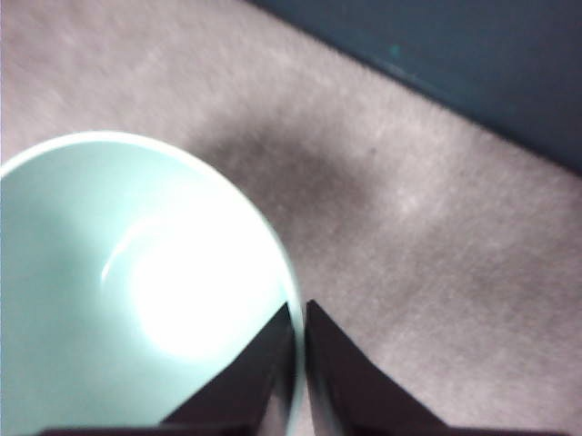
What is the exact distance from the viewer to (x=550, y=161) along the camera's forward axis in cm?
14.9

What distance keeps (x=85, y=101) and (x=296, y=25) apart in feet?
0.345

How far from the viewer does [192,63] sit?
183mm

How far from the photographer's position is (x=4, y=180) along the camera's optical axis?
123 mm

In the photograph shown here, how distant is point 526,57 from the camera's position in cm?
15.1

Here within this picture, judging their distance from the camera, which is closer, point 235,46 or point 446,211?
point 446,211

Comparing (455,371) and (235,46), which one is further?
(235,46)

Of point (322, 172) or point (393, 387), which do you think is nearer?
point (393, 387)

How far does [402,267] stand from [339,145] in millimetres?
55

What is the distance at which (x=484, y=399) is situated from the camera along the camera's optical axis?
0.495 ft

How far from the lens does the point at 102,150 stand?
12.4cm

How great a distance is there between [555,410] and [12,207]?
0.650ft

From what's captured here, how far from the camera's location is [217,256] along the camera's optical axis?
16.3 centimetres

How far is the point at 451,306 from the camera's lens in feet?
0.508

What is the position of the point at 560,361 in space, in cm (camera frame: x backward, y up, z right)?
(-14.6, -5.2, 9.3)

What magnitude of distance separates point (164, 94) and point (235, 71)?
0.035m

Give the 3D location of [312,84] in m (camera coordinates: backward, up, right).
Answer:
(-0.171, 0.055, 0.006)

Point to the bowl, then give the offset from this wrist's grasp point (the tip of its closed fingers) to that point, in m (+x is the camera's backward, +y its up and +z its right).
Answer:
(137, 291), offset (-0.047, -0.001, -0.067)
